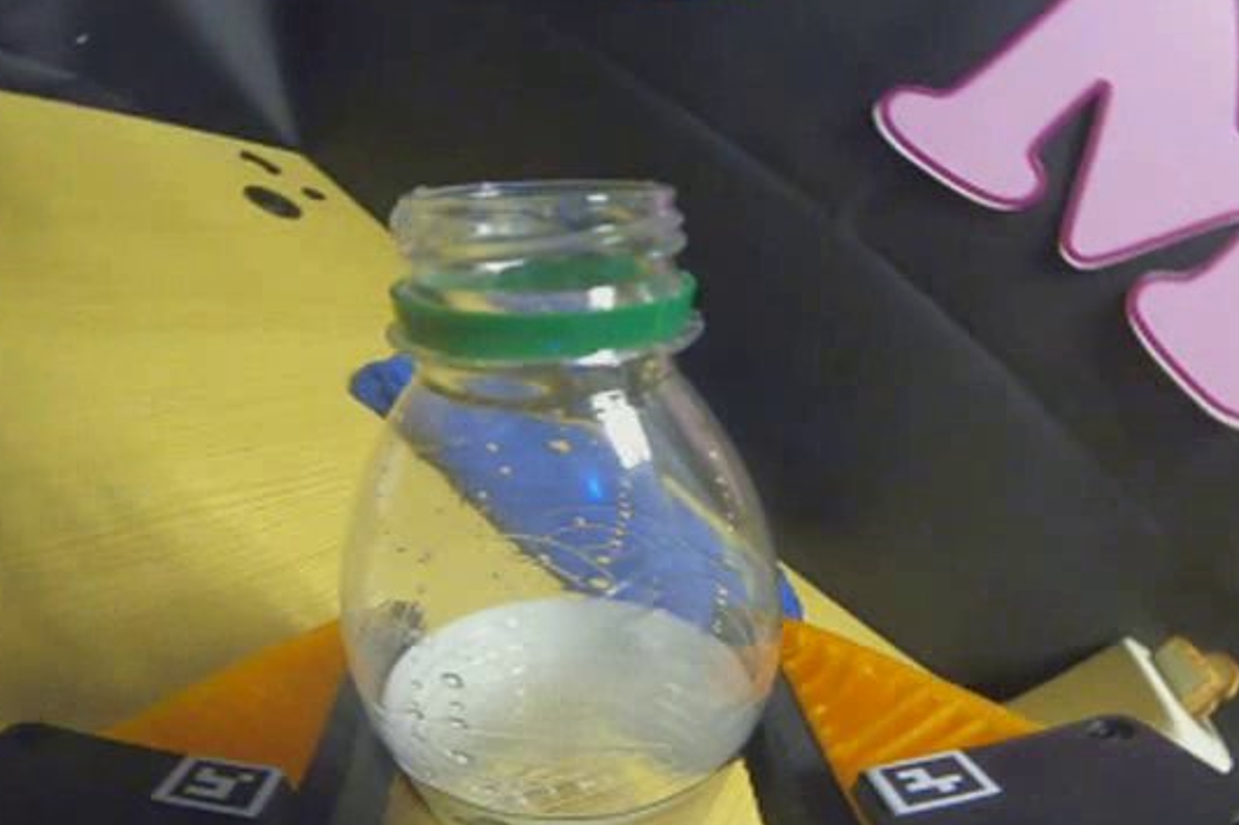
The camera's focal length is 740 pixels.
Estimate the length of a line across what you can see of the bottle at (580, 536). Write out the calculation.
Actual span ≈ 6.0 cm
Edges: (349, 536), (768, 536)
Apparent span = 768 - 349 = 419 px
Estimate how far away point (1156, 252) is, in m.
0.368
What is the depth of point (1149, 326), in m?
0.377
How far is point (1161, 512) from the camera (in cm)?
38.3
